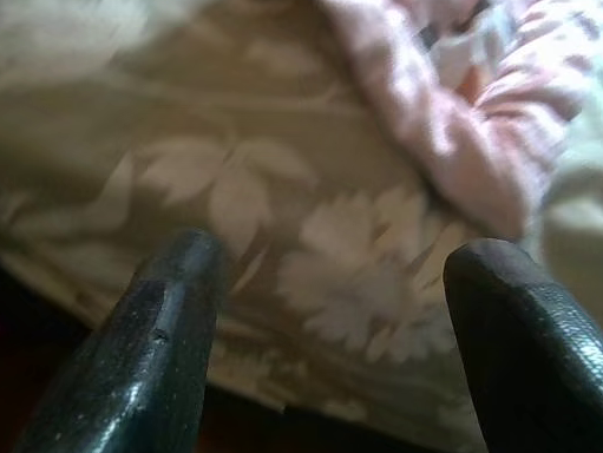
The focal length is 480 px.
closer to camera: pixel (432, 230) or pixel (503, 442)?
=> pixel (503, 442)
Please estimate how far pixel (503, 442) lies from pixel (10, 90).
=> about 27.2 centimetres
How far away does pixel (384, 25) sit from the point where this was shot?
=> about 23.3 centimetres
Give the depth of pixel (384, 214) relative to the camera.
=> about 23.6 centimetres
